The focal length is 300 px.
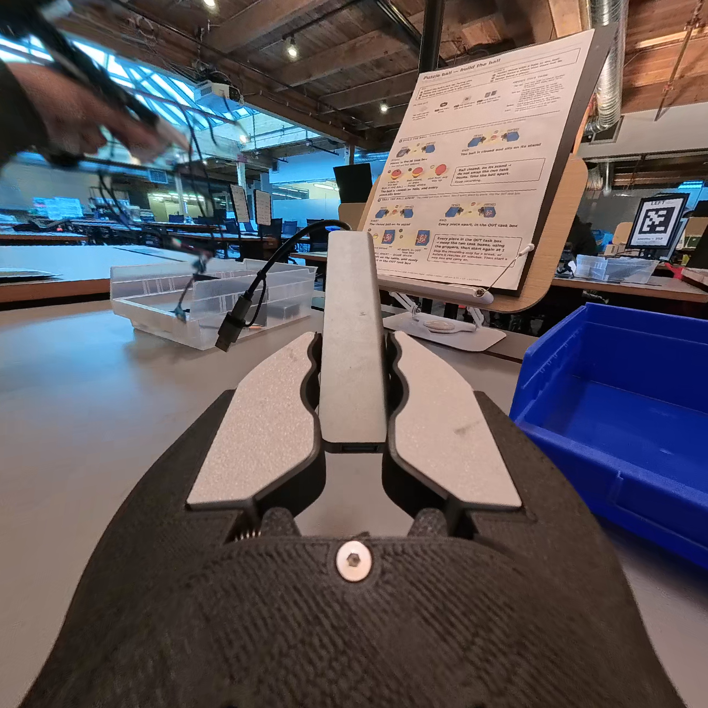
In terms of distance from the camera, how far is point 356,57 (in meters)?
4.353

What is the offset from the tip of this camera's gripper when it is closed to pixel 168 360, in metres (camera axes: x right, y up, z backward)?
(-0.253, -0.016, -0.261)

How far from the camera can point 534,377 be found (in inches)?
8.90

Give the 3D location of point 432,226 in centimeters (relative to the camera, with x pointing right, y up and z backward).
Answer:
(12.9, 20.9, -48.8)

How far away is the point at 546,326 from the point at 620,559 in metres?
1.842

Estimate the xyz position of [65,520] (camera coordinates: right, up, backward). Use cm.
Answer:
(-17.7, -10.3, -18.3)

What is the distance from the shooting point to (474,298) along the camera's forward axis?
423mm

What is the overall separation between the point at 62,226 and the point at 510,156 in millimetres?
6095

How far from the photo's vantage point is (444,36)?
3.994 meters

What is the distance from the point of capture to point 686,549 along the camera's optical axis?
0.545ft

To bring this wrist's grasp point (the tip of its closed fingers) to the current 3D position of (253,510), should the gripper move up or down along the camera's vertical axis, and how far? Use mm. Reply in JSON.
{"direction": "down", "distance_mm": 41}

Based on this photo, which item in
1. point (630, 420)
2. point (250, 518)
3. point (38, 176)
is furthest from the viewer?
point (38, 176)

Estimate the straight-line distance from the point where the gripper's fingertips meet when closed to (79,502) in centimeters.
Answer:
21.4

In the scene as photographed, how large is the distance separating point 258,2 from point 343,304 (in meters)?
5.653

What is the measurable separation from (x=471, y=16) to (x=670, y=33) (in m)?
2.222

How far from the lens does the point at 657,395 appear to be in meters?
0.361

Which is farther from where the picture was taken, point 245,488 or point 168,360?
point 168,360

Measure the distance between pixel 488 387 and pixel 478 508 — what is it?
347 mm

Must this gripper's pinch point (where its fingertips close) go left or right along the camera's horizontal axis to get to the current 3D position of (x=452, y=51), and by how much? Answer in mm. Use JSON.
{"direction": "right", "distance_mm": 1436}

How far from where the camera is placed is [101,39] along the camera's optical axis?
146.88 inches

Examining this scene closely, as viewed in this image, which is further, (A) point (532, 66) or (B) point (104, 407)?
(A) point (532, 66)

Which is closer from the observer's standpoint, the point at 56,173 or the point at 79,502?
the point at 79,502

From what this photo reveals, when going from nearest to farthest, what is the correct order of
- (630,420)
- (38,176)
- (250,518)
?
(250,518) < (630,420) < (38,176)

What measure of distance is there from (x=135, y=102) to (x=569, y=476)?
0.540m

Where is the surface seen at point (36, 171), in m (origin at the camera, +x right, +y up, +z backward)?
(-5.124, 2.951, -4.797)

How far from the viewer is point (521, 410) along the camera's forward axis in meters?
0.222

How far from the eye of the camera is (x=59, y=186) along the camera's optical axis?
4.903 meters
